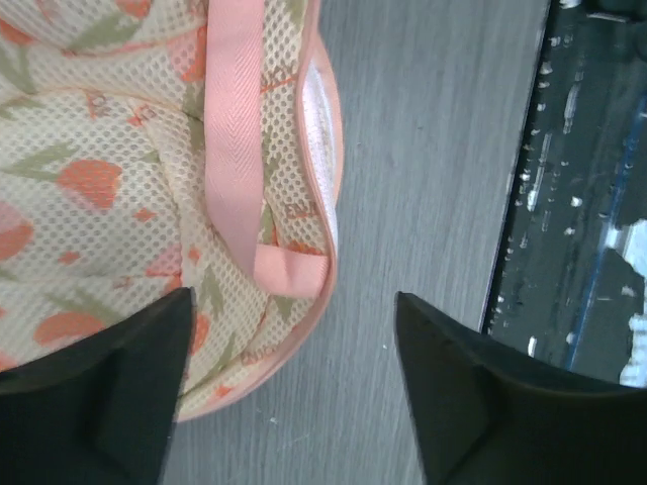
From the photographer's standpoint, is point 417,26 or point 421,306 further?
point 417,26

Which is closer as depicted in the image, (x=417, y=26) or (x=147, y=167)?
(x=147, y=167)

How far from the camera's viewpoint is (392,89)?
7.98 inches

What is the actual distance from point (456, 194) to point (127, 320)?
173 mm

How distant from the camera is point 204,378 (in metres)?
0.20

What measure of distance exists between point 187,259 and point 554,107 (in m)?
0.20

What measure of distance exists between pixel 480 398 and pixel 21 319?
0.530 feet

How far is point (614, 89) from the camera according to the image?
23.2cm

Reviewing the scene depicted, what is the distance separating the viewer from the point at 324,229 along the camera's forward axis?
18.4 centimetres

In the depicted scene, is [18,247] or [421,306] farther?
[18,247]

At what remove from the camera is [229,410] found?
22.7 cm

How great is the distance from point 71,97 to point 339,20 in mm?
113

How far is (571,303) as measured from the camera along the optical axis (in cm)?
26.5

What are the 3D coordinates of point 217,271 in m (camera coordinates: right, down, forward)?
(-0.042, 0.011, 0.171)

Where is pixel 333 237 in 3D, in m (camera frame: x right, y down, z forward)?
(0.004, -0.002, 0.183)

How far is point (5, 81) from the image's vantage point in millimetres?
149

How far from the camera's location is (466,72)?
0.21 metres

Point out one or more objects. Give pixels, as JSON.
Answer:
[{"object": "peach tulip-print mesh laundry bag", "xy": [55, 202]}]
